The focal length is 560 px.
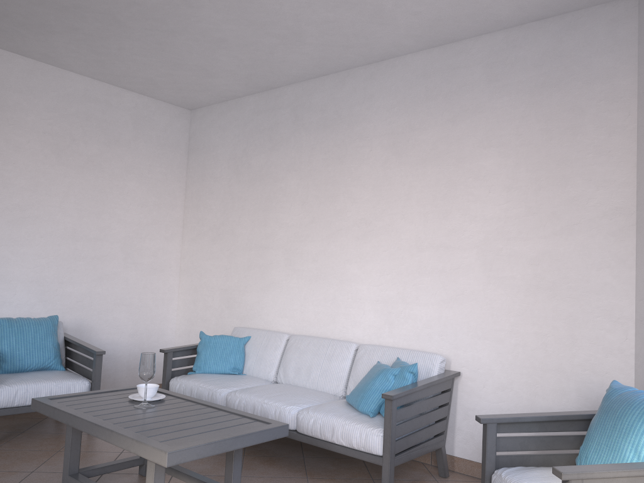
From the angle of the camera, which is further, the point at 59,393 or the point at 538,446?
the point at 59,393

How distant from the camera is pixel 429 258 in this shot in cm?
387

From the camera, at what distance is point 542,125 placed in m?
3.45

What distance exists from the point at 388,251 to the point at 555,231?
1186 mm

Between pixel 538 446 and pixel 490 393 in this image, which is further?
pixel 490 393

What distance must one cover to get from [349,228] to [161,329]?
2.38m

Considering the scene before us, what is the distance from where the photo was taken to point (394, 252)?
407cm

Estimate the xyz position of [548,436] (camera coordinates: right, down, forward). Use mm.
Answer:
(1067, 916, 2626)

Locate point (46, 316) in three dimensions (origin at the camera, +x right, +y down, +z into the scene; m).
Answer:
(-2.32, 0.63, 4.69)

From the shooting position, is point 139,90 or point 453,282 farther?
point 139,90

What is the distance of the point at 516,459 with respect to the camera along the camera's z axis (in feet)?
8.54

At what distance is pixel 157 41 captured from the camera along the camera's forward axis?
4.13 m

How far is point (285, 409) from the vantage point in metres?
3.54

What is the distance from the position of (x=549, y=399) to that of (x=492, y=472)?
924mm

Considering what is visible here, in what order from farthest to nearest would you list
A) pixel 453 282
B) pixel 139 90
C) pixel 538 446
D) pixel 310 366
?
pixel 139 90 → pixel 310 366 → pixel 453 282 → pixel 538 446

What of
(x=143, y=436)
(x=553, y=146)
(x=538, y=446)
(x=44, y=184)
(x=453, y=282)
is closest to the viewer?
(x=143, y=436)

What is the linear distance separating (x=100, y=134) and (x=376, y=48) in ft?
8.68

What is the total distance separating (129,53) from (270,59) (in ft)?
3.63

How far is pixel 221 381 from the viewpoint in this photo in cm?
415

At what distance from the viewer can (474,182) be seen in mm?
3709

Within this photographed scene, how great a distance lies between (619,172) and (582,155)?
0.24 m

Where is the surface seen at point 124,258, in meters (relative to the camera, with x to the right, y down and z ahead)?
(-1.86, 0.16, 5.24)

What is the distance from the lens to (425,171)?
396cm
